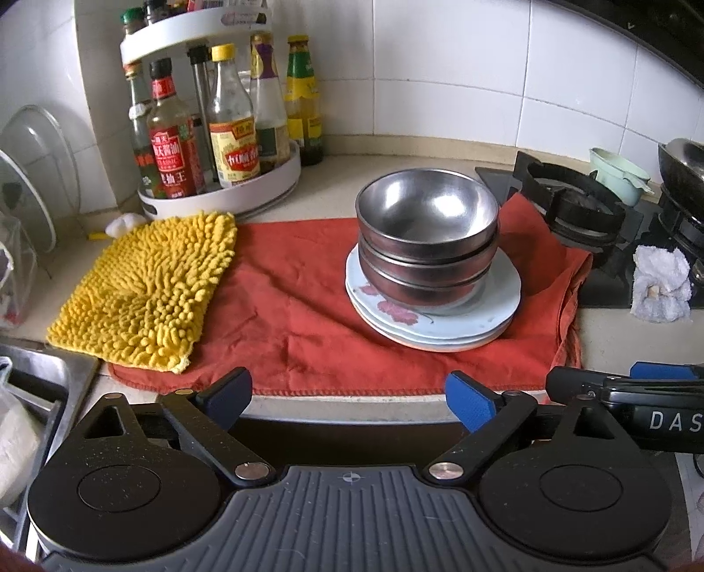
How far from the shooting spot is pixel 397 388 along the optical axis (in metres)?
0.236

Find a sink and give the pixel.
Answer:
[31, 387]

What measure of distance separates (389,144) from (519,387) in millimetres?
547

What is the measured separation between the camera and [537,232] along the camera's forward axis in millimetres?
363

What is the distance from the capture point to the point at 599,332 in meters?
0.287

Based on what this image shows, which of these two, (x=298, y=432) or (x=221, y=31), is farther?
(x=221, y=31)

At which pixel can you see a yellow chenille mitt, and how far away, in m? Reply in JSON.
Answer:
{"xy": [150, 286], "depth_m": 0.298}

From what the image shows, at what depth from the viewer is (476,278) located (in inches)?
9.04

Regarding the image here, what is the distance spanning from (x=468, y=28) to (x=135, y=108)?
0.611 metres

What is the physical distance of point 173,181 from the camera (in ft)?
1.264

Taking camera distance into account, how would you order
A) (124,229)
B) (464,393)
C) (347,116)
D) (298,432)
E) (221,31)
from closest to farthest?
1. (464,393)
2. (298,432)
3. (221,31)
4. (124,229)
5. (347,116)

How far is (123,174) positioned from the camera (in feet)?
1.480

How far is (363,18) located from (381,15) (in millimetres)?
35

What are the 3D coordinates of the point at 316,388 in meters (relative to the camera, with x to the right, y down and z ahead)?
(-0.024, 0.065, 0.232)

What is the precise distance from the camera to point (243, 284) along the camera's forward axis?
31.7 cm

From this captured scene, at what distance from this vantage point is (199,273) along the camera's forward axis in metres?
0.314

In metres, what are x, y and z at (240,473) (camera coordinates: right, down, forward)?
(-0.023, 0.036, 0.059)

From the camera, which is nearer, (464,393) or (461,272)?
(464,393)

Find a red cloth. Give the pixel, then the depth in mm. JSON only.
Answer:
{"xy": [282, 308], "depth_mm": 291}
